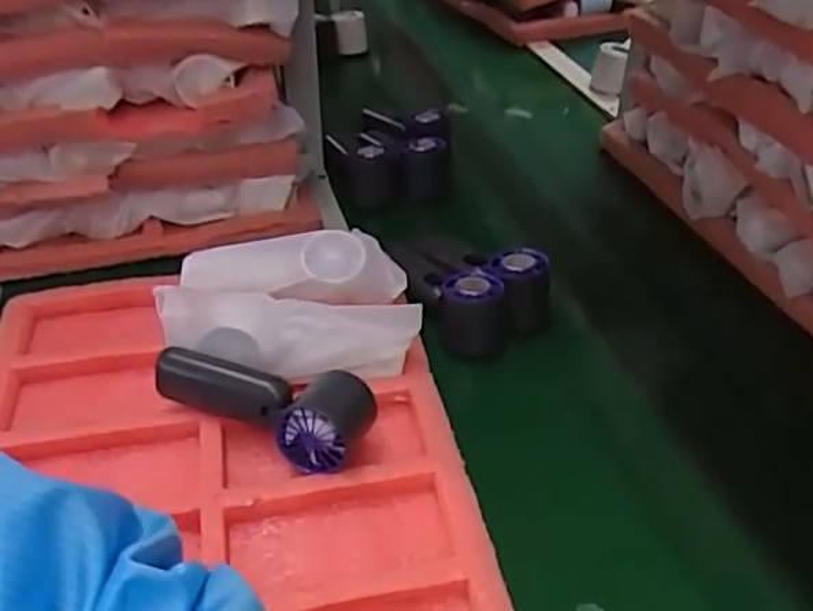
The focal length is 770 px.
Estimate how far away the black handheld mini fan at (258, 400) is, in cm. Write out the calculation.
Edges: (155, 386), (376, 418)
Real size ≈ 15.9 cm
Size in the image = √((376 - 155)² + (418 - 386)²) = 223 px
Depth = focal length · real size / size in the image = 770 · 15.9 / 223 = 54.9 cm
